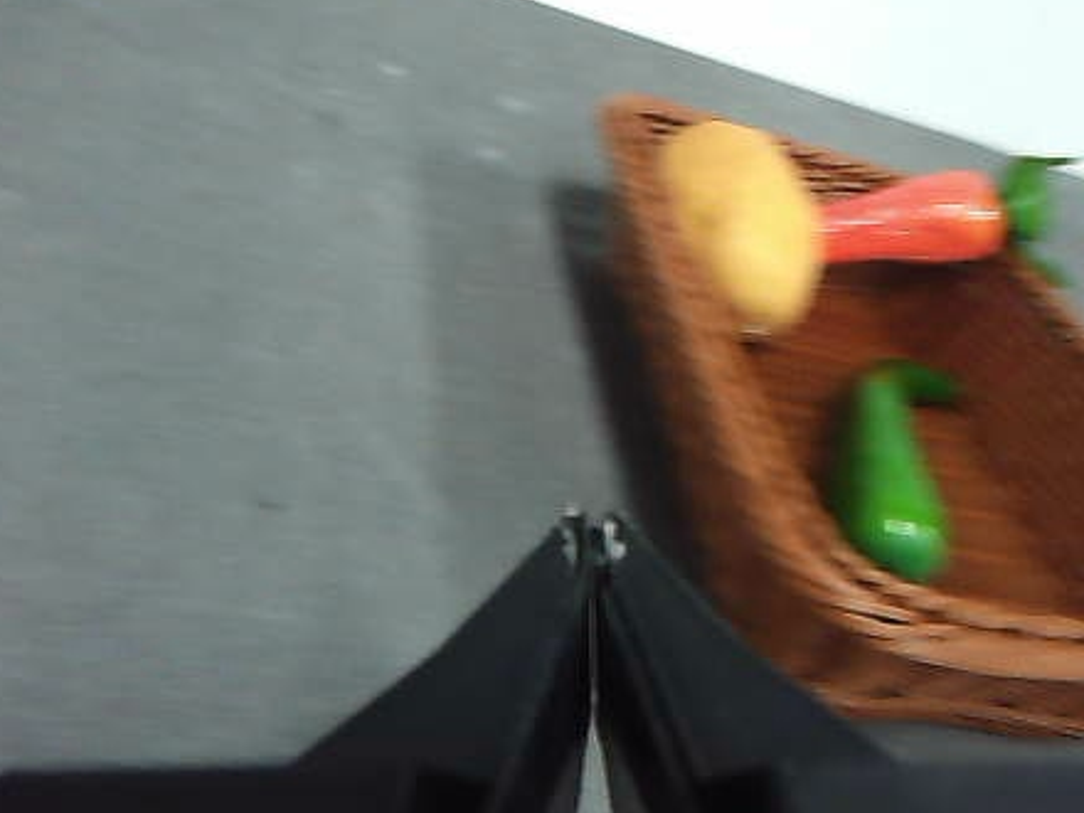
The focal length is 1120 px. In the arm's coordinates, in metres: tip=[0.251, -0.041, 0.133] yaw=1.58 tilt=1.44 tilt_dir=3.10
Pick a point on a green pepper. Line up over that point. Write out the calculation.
Green pepper: at (883, 471)
Spot straight below the gripper: below the picture
Gap right in the picture ≈ 0.125 m
Gap up in the picture ≈ 0.175 m
Picture right, in the arm's axes = (cos(yaw), sin(yaw)) = (cos(1.58), sin(1.58)) = (-0.009, 1.000)
Picture up, in the arm's axes = (-sin(yaw), cos(yaw)) = (-1.000, -0.009)
Move = gap right × picture right + gap up × picture up = 0.125 × (-0.009, 1.000) + 0.175 × (-1.000, -0.009) = (-0.176, 0.123) m
Target = tip + move = (0.251, -0.041) + (-0.176, 0.123) = (0.075, 0.082) m
Length of the move = √((-0.176)² + 0.123²) = 0.215 m
Lined up to begin with (within 0.02 m)? 0.215 ≥ 0.02, so no
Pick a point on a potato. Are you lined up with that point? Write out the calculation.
Potato: at (742, 220)
Spot straight below the gripper: below the picture
Gap right in the picture ≈ 0.075 m
Gap up in the picture ≈ 0.262 m
Picture right, in the arm's axes = (cos(yaw), sin(yaw)) = (cos(1.58), sin(1.58)) = (-0.009, 1.000)
Picture up, in the arm's axes = (-sin(yaw), cos(yaw)) = (-1.000, -0.009)
Move = gap right × picture right + gap up × picture up = 0.075 × (-0.009, 1.000) + 0.262 × (-1.000, -0.009) = (-0.263, 0.073) m
Target = tip + move = (0.251, -0.041) + (-0.263, 0.073) = (-0.012, 0.032) m
Length of the move = √((-0.263)² + 0.073²) = 0.273 m
Lined up (within 0.02 m)? 0.273 ≥ 0.02, so no
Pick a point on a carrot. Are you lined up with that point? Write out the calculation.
Carrot: at (910, 215)
Spot straight below the gripper: below the picture
Gap right in the picture ≈ 0.160 m
Gap up in the picture ≈ 0.331 m
Picture right, in the arm's axes = (cos(yaw), sin(yaw)) = (cos(1.58), sin(1.58)) = (-0.009, 1.000)
Picture up, in the arm's axes = (-sin(yaw), cos(yaw)) = (-1.000, -0.009)
Move = gap right × picture right + gap up × picture up = 0.160 × (-0.009, 1.000) + 0.331 × (-1.000, -0.009) = (-0.332, 0.157) m
Target = tip + move = (0.251, -0.041) + (-0.332, 0.157) = (-0.081, 0.116) m
Length of the move = √((-0.332)² + 0.157²) = 0.367 m
Lined up (within 0.02 m)? 0.367 ≥ 0.02, so no
